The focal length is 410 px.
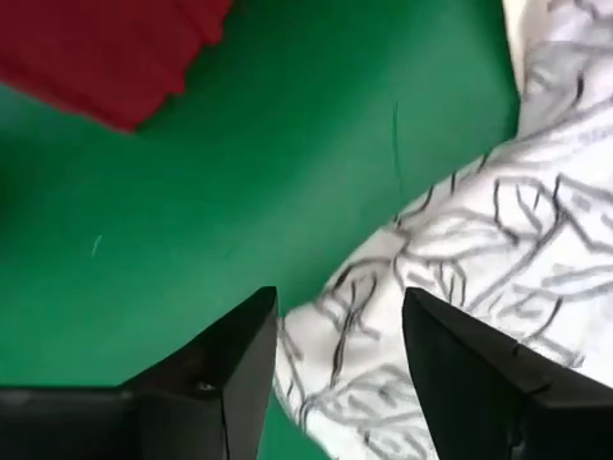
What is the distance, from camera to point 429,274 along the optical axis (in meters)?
0.174

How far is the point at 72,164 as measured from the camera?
21.8 cm

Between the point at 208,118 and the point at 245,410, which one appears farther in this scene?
the point at 208,118

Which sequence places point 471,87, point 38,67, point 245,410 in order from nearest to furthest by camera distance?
point 245,410, point 38,67, point 471,87

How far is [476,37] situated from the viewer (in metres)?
0.196

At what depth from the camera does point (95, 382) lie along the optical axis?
0.207 m

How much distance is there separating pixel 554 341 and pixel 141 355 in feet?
0.628

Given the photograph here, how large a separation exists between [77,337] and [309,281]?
4.98 inches

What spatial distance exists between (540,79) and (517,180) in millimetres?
49

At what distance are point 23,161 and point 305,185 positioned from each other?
0.522ft

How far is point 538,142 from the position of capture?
17.9cm

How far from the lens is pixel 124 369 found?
0.206 meters

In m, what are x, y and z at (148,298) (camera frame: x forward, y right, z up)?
(0.208, -0.081, -0.035)

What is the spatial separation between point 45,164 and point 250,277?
0.132 m

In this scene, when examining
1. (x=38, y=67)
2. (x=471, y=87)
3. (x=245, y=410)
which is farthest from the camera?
(x=471, y=87)

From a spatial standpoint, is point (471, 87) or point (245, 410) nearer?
point (245, 410)

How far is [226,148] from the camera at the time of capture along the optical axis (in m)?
0.208

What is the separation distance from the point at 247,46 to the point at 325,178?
0.260 feet

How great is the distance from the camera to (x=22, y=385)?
0.694 ft

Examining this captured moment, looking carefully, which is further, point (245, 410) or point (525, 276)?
point (525, 276)

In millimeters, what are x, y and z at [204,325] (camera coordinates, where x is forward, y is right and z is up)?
(203, -51, -47)

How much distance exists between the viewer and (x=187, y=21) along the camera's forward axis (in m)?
0.181

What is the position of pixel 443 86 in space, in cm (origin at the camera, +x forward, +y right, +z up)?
(19.7, 6.4, 6.7)
